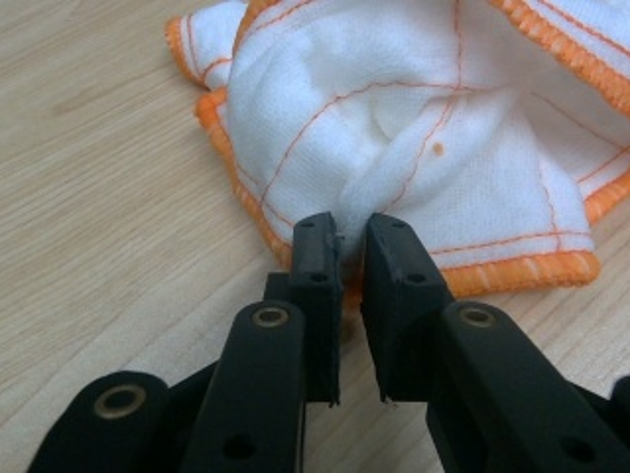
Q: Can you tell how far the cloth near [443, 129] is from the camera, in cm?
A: 9.4
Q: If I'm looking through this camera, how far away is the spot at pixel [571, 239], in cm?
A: 9.4
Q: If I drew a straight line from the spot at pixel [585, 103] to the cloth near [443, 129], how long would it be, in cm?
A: 4.3
